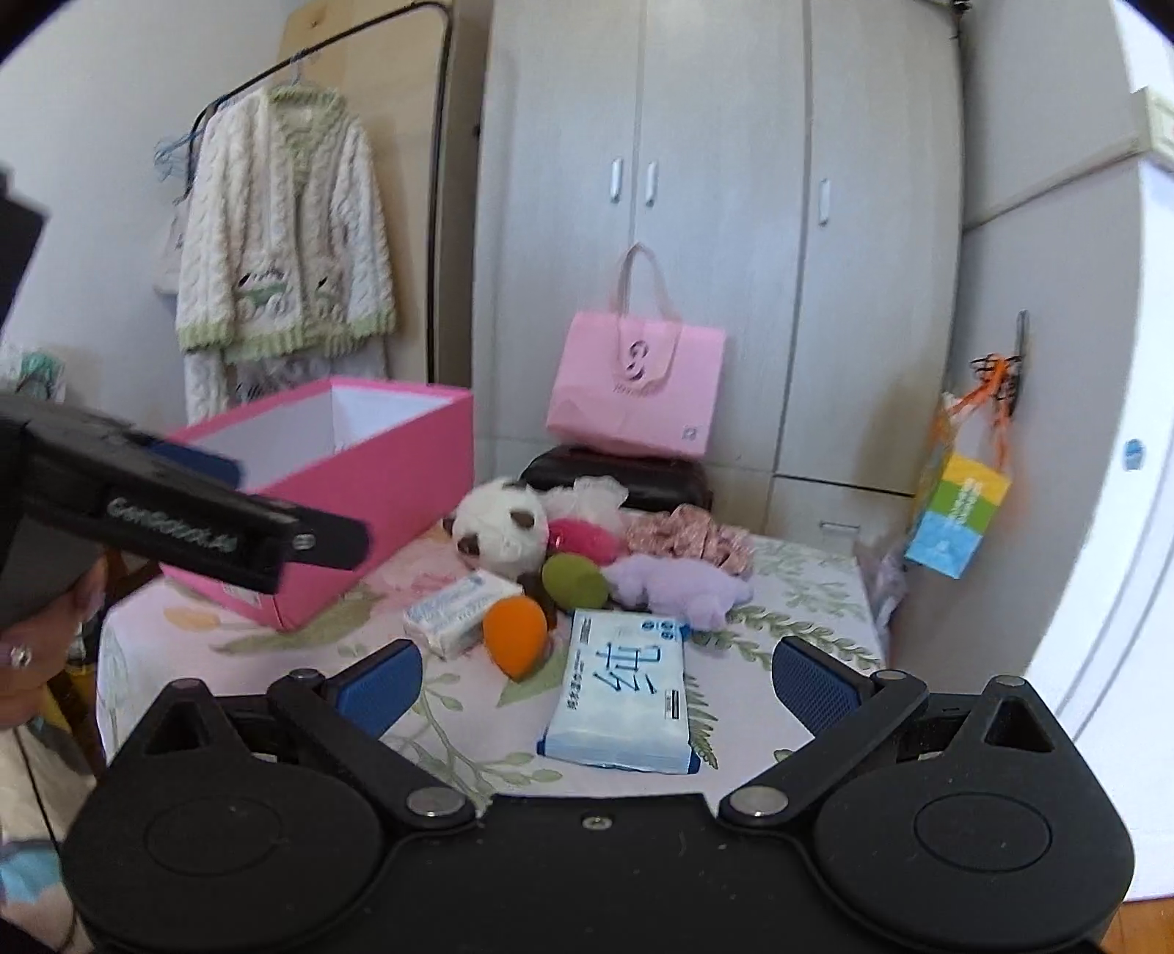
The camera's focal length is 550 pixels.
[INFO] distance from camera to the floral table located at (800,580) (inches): 18.0
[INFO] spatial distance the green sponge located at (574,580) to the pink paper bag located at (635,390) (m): 0.704
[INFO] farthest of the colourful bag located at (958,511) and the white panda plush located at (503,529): colourful bag
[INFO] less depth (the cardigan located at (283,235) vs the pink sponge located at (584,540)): pink sponge
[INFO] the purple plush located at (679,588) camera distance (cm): 36.5
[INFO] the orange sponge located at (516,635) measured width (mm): 42
